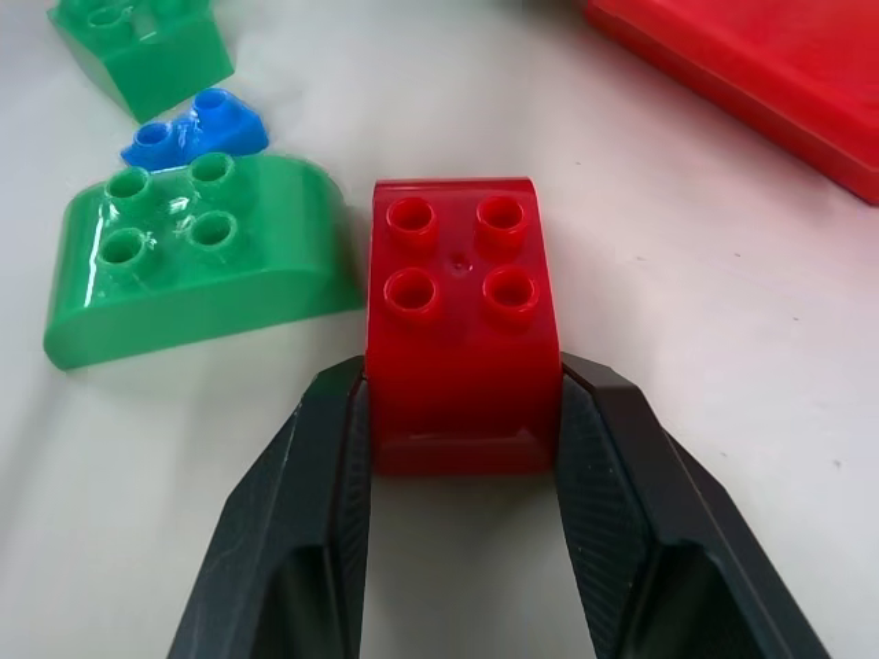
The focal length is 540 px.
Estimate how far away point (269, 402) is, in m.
0.099
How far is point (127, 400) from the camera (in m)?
0.101
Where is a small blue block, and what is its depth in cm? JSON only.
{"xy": [199, 126], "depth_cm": 12.5}
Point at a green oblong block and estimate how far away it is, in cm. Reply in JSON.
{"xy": [194, 256], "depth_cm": 9.5}
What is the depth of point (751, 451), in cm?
9.3
